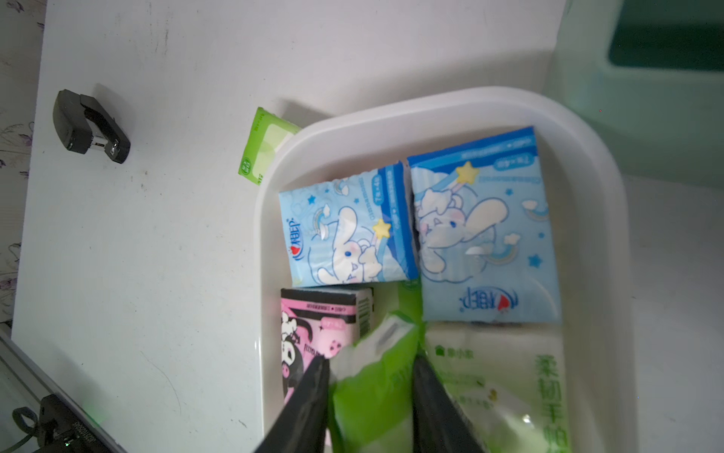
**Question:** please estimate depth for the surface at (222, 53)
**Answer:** Around 0.243 meters.

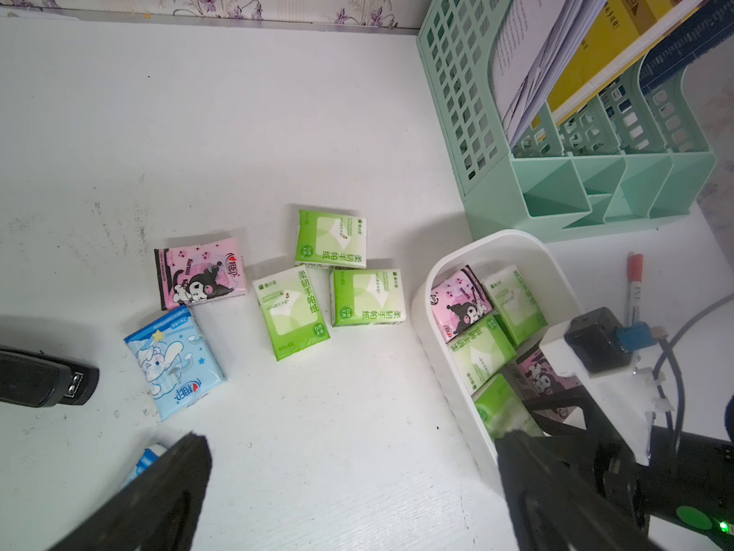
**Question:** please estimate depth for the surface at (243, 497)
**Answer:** Around 0.266 meters.

